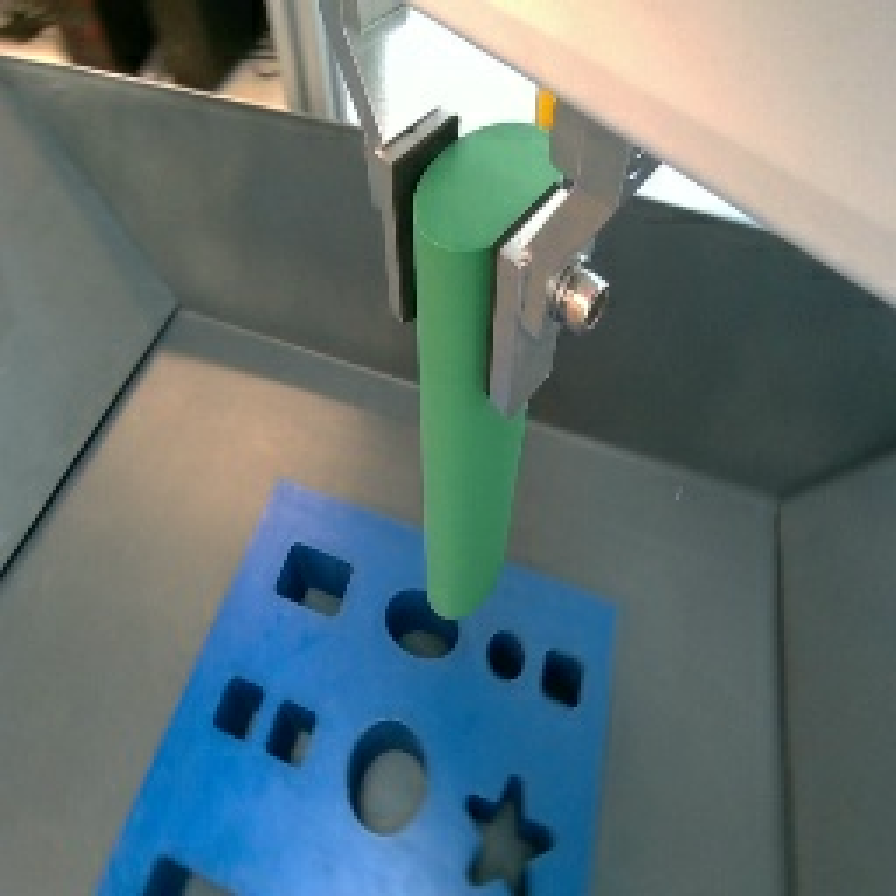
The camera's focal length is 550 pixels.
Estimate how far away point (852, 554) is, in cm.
35.4
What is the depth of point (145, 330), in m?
0.486
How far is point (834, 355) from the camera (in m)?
0.349
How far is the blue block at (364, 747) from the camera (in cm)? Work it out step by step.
Physical size ≈ 22.7 cm
Endpoints: (188, 686), (595, 828)
Size in the image = √((595 − 188)² + (828 − 686)²) = 431 px
Distance = focal length × physical size ÷ size in the image = 550 × 22.7 ÷ 431 = 29.0 cm
